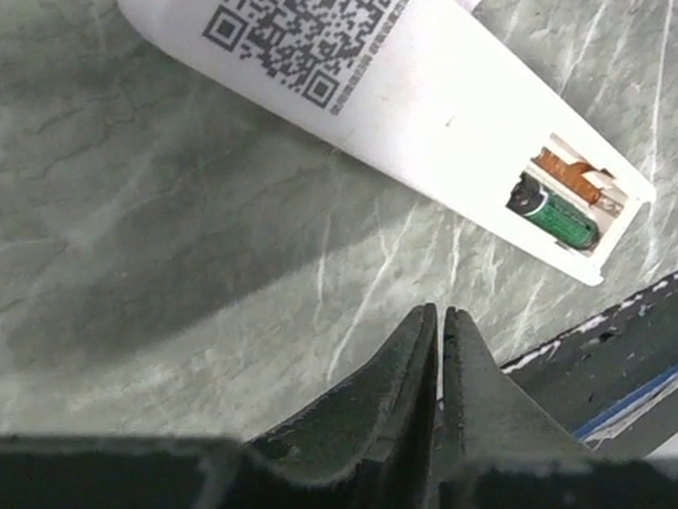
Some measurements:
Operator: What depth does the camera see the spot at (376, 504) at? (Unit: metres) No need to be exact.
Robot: 0.07
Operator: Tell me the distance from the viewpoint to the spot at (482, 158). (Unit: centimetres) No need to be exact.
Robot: 15
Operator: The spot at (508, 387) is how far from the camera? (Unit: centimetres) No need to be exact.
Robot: 10
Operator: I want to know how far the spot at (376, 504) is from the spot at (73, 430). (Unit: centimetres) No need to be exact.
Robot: 11
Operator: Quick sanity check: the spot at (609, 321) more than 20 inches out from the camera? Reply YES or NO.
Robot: NO
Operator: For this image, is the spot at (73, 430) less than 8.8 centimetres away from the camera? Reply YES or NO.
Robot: NO
